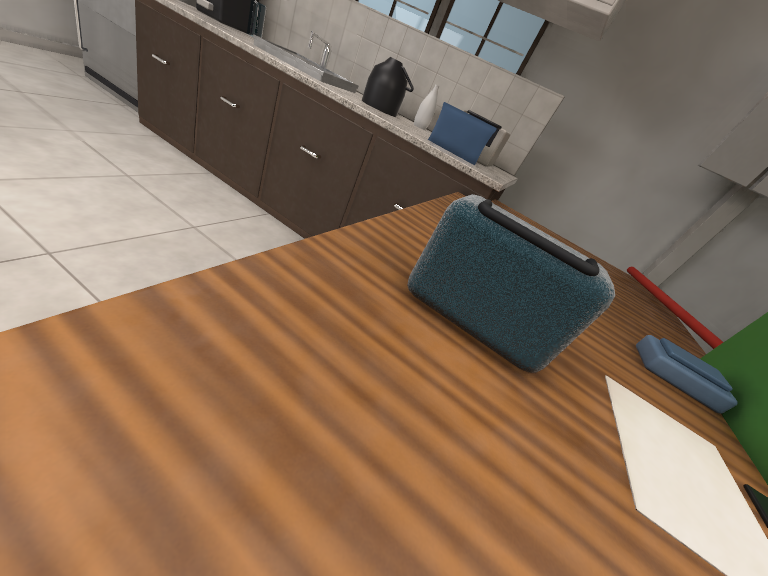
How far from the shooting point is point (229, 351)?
13.35 inches

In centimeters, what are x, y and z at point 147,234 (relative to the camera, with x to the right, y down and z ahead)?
(-117.4, -26.6, 153.0)

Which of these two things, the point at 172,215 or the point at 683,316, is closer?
the point at 683,316

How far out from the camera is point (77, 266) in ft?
4.04

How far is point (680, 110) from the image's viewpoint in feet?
6.07

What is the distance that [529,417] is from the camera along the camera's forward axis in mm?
449

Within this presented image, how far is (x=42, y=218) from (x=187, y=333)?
65.81 inches

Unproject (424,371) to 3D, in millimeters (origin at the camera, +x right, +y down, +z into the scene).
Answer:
(57, 118, 437)

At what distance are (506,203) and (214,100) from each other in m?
2.21

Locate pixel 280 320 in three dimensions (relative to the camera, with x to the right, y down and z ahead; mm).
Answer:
(-136, 43, 404)

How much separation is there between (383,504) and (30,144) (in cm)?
263.0

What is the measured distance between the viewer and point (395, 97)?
177.7cm

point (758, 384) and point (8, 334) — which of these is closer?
point (8, 334)

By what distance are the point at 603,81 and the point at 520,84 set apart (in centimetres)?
66.0

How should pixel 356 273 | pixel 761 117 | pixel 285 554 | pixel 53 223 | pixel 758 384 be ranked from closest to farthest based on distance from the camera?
pixel 285 554 → pixel 356 273 → pixel 758 384 → pixel 53 223 → pixel 761 117

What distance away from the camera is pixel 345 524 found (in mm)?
257

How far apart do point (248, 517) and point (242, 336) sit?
7.22 inches

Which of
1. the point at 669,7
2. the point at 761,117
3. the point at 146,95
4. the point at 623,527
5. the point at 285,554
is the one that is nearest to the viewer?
the point at 285,554

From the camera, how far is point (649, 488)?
429mm

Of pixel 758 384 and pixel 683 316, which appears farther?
pixel 683 316

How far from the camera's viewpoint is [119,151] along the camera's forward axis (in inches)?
79.76

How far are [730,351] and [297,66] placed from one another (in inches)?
88.91

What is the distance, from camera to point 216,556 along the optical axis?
0.21 meters
